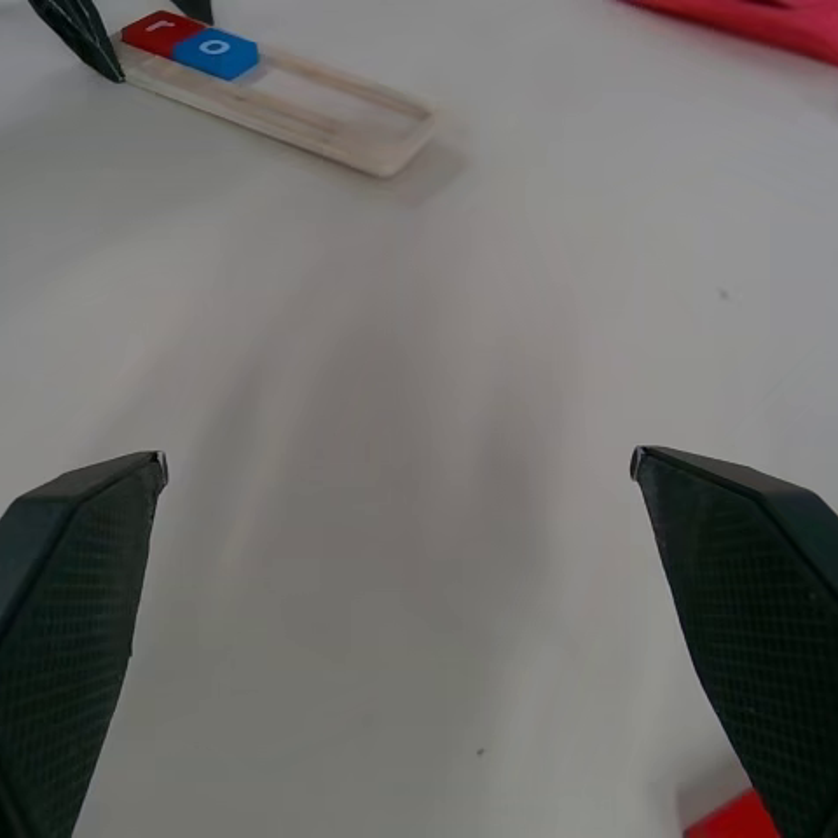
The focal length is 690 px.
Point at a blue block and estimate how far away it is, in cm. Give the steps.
Position in the image: (217, 53)
Edges: (183, 40), (252, 66)
Span in pixels = √((252 - 183)² + (66 - 40)²) = 74 px
Actual span ≈ 3.9 cm
Depth = focal length × actual span / span in pixels = 690 × 3.9 / 74 = 36.4 cm
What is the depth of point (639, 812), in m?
0.148
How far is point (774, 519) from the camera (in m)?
0.070
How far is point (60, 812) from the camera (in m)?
0.066
